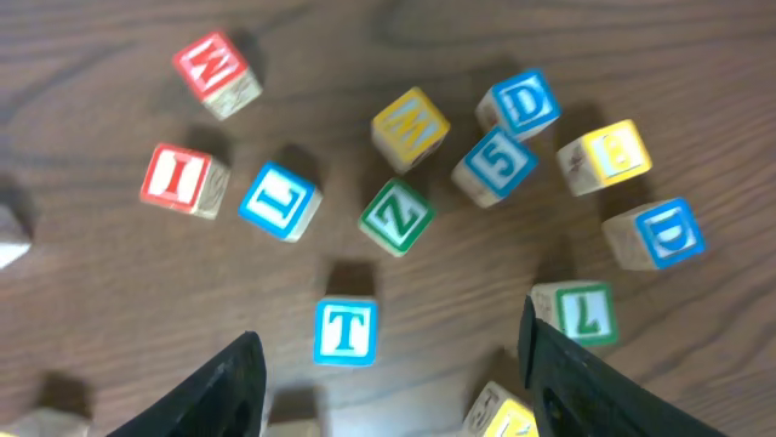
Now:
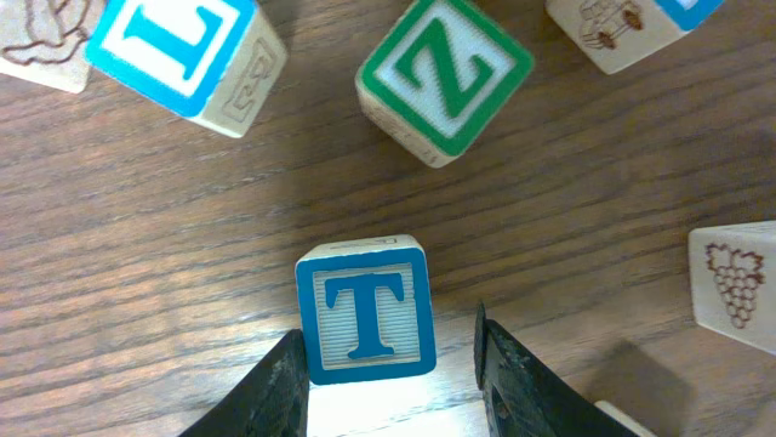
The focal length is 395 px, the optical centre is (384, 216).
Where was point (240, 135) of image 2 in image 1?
[297, 240]
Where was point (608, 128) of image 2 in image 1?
[485, 234]
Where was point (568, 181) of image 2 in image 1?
[466, 261]
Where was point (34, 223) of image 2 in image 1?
[184, 287]
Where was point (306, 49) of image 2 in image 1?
[331, 195]
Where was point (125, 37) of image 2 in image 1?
[256, 201]
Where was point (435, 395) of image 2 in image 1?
[400, 380]
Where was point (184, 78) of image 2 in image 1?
[283, 218]
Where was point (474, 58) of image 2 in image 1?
[410, 210]
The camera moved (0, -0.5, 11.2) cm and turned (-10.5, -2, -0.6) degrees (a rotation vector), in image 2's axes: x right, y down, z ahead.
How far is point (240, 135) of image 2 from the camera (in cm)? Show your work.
In image 1: (297, 240)
Lens distortion: small
With the camera's turn undone = (297, 240) rotated by (10.5, 2, 0.6) degrees = (311, 167)
Shift in x = 311 - 240 = 71 px
Pixels from centre = 311 - 384 = -73 px
Depth = (focal length · move right - pixels from centre · move ahead) / shift = (395 · 0 - (-73) · 11.2) / 71 = (0 - (-817.6)) / 71 = 817.6 / 71 = 11.5 cm
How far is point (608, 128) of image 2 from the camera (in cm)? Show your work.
In image 1: (485, 234)
Lens distortion: small
With the camera's turn undone = (485, 234) rotated by (10.5, 2, 0.6) degrees = (501, 162)
Shift in x = 501 - 608 = -107 px
Pixels from centre = 501 - 384 = 117 px
Depth = (focal length · move right - pixels from centre · move ahead) / shift = (395 · 0 - 117 · 11.2) / (-107) = (0 - 1310.4) / (-107) = -1310.4 / (-107) = 12.2 cm
